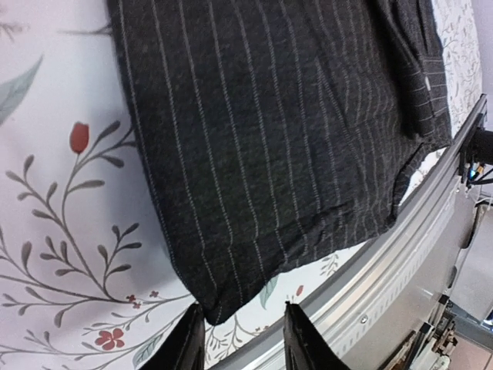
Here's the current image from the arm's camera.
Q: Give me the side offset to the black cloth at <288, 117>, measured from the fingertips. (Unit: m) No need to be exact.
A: right: 0.02 m
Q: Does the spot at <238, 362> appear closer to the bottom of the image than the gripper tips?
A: yes
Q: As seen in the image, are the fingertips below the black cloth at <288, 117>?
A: yes
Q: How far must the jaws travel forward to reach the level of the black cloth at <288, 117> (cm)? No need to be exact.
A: 4 cm
